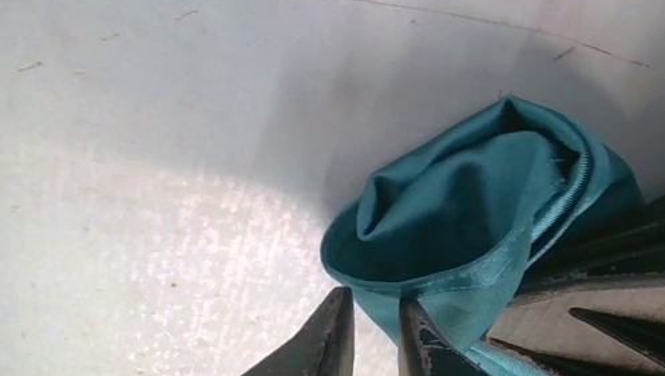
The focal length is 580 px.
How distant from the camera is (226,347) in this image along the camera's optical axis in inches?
7.24

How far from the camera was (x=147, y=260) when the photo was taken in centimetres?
16.2

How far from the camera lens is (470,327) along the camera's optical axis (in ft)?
0.51

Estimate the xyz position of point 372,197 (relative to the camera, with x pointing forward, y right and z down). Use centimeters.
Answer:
(15.9, 1.1, 0.3)

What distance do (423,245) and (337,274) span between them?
0.99 inches

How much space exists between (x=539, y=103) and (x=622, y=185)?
3.4cm

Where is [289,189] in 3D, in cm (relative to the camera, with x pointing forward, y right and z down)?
(15.8, -1.1, 0.1)

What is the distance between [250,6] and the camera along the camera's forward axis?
133mm

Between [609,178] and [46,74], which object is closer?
[46,74]

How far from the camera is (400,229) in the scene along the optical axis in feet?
0.51

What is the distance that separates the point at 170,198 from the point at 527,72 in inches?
3.93

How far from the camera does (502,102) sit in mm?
154

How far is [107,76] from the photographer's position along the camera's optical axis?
5.32 inches

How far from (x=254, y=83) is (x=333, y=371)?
75mm

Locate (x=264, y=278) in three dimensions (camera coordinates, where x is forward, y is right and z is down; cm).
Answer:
(17.3, -2.0, 2.7)

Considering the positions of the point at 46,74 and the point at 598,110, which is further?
the point at 598,110

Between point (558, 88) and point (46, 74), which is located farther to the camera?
point (558, 88)

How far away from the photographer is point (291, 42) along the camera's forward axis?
13.8 centimetres

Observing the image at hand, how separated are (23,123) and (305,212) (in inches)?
2.79

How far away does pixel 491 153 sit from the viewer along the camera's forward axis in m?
0.15

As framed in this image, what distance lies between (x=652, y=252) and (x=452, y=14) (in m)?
0.08
